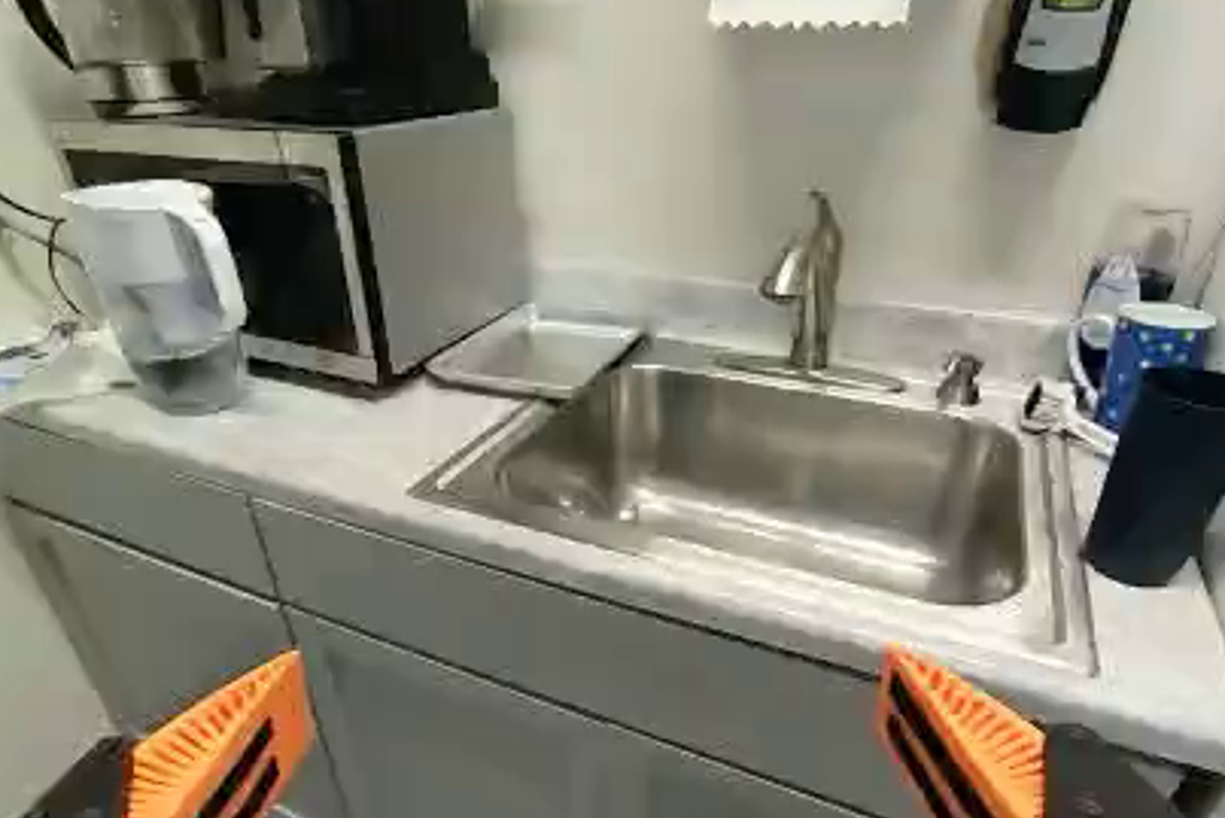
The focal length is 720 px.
**After a top-bottom mirror of this image, would the microwave at (372, 235) sit in the left or right half?**
left

**Pushing the faucet away from the blue dotted mug: right or left, camera view?**
left

**Told to pick the object farther left in the photo, which should the robot choose: the faucet or the blue dotted mug?**
the faucet

**Cutting a taut straight cable from the camera to each object, which object, the black cup or the faucet, gets the longer cable?**
the faucet

**To slide the black cup away from the centre of the photo, which side of it should I push, left or right?**
left

